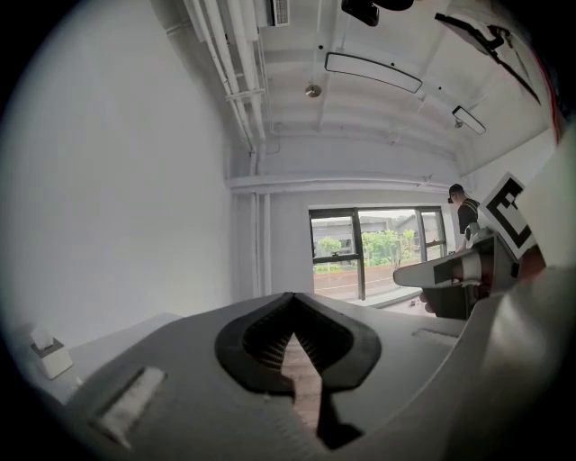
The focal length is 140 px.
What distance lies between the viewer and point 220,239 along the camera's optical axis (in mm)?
1473

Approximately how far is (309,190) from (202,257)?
63.19 inches

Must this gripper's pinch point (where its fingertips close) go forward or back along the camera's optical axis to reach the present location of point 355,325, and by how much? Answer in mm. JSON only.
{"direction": "back", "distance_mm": 53}

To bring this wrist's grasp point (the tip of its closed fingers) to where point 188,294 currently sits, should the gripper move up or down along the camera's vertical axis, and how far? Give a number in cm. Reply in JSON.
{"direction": "down", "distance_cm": 46.0}

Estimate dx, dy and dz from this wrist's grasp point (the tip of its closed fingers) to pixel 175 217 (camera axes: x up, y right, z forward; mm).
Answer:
(128, -816, 680)

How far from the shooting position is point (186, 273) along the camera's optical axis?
85.5 cm

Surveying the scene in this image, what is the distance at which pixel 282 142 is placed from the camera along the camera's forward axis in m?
2.021

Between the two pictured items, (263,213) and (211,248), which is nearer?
(211,248)

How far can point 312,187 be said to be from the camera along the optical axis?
1.812 meters

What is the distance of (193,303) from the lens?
0.856 meters

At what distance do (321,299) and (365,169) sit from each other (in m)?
2.450

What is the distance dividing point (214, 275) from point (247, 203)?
1.156 m

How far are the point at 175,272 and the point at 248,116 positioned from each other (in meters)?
2.067

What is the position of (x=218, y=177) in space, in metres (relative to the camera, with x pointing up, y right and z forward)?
(0.585, -0.839, 1.417)

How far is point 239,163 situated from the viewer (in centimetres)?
192.2

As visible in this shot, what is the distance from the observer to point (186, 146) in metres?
0.841

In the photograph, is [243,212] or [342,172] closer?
[342,172]

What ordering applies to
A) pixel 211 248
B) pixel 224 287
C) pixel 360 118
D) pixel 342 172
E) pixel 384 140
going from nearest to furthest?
1. pixel 211 248
2. pixel 224 287
3. pixel 342 172
4. pixel 360 118
5. pixel 384 140

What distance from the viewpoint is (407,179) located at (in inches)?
62.28

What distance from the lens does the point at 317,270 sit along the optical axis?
6.986 feet

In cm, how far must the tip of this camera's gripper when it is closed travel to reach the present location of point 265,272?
172.0

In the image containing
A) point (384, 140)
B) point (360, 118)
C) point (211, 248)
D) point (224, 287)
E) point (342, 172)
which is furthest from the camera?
point (384, 140)

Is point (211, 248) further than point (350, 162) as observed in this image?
No

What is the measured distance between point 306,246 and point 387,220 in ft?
5.656

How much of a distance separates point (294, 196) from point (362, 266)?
5.317 feet

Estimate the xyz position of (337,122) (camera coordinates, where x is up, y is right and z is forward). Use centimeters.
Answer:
(188.4, 82.8, 197.4)

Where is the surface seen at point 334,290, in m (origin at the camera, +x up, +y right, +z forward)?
(-1.047, 0.737, 2.092)
